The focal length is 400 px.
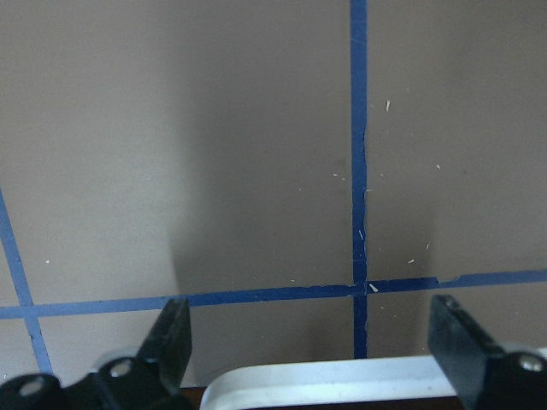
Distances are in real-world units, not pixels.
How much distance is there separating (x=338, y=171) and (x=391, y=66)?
0.071m

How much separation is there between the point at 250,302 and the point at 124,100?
6.29 inches

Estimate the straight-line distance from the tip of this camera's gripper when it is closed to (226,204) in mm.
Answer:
123

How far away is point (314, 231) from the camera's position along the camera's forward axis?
0.890 ft

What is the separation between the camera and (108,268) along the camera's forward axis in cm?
28.0

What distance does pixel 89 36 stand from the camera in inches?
9.25

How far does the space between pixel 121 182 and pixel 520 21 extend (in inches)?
10.35

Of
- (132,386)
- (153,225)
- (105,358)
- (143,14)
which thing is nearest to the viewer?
(132,386)

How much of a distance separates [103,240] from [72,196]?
1.41 inches

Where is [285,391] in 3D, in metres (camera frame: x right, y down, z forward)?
(0.001, 0.060, 0.127)

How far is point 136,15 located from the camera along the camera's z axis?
0.760 feet

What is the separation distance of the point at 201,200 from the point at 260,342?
0.116 metres

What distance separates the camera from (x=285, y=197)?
0.264 metres

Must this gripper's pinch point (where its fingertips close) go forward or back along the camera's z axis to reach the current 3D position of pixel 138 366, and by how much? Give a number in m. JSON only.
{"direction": "back", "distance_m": 0.059}

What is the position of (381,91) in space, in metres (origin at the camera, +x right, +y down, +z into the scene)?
(0.062, -0.069, 0.244)

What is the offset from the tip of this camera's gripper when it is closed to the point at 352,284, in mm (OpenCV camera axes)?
(40, 18, 124)

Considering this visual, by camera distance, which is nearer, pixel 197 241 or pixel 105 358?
pixel 197 241

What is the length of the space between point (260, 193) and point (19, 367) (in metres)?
0.233

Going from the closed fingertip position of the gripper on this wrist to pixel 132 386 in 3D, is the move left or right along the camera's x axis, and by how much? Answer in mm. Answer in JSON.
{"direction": "left", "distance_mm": 45}

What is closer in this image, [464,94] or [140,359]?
[140,359]

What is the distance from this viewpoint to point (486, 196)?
0.264 m

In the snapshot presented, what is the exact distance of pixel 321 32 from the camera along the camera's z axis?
0.234 meters

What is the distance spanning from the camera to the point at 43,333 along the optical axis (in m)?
0.295

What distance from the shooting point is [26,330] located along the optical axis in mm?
294

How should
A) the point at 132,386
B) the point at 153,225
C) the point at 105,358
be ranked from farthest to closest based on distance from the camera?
the point at 105,358 → the point at 153,225 → the point at 132,386

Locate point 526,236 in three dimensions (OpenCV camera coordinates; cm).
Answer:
(16.8, 2.2, 27.2)

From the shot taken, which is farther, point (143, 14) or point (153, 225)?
point (153, 225)
